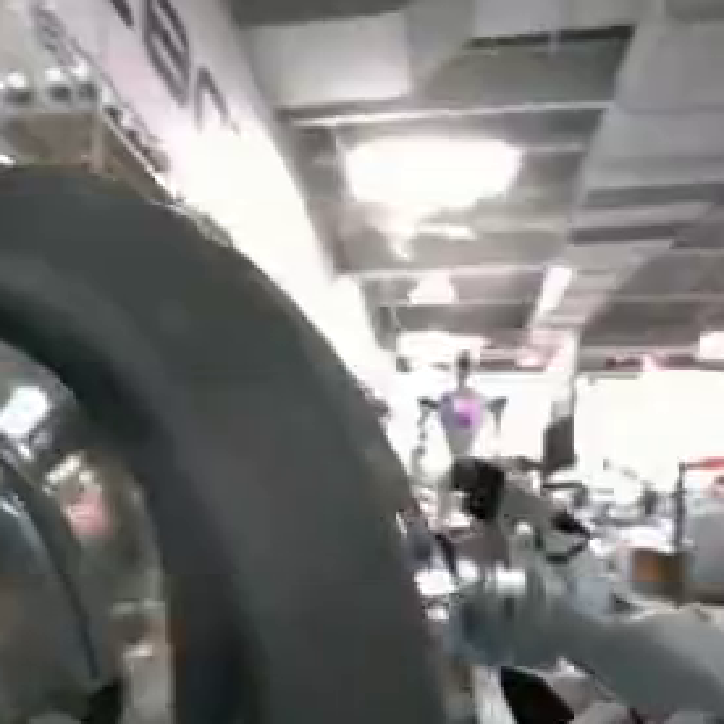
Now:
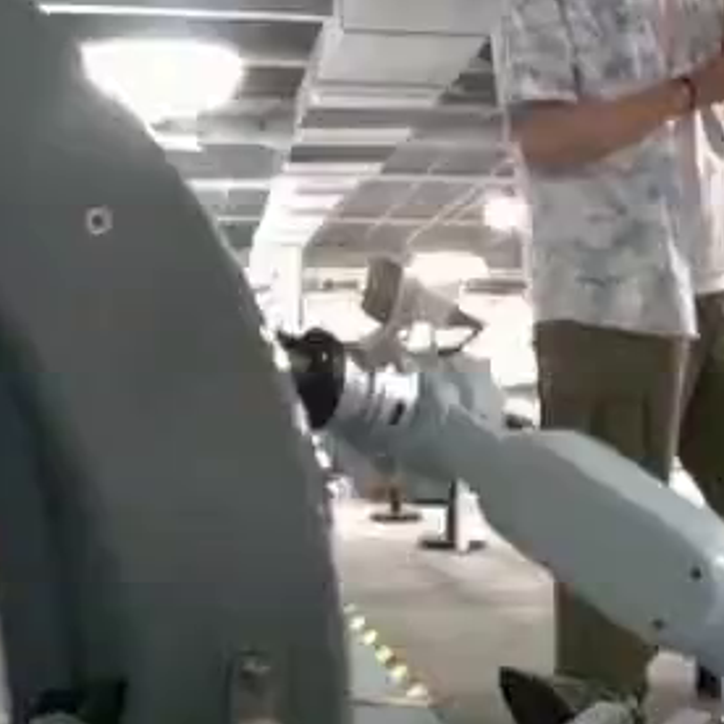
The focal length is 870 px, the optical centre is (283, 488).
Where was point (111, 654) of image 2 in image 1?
out of view
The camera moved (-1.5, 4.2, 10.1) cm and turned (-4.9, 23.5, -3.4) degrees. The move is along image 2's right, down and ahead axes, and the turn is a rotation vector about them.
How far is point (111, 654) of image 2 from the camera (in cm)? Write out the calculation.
Same point in image 1: out of view, so can't triangulate
Depth ≈ 18.6 cm
